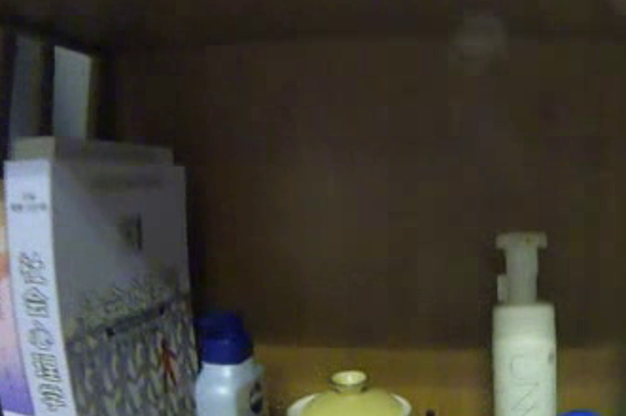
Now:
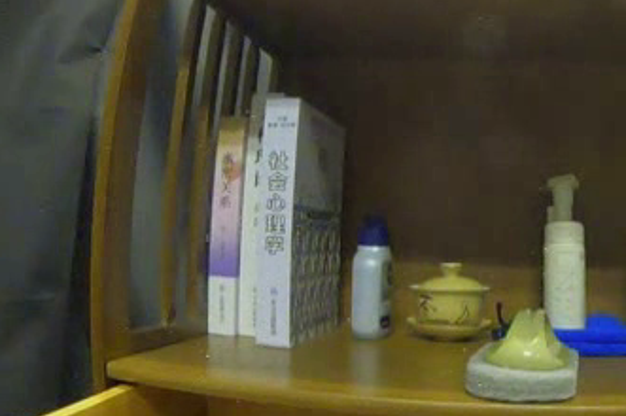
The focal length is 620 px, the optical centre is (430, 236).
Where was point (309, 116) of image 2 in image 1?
[80, 183]
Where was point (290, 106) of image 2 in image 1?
[38, 177]
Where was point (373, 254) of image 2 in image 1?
[225, 376]
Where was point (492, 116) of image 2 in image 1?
[415, 132]
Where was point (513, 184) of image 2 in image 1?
[448, 238]
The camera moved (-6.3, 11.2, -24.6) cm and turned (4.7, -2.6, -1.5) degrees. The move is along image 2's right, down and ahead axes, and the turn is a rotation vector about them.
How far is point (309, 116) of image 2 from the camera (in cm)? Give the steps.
Same point in image 1: (80, 183)
Lens distortion: too large to triangulate
Depth by eye ~ 56.3 cm
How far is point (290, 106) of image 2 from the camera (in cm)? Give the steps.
Same point in image 1: (38, 177)
Lens distortion: too large to triangulate
Depth by eye ~ 53.3 cm
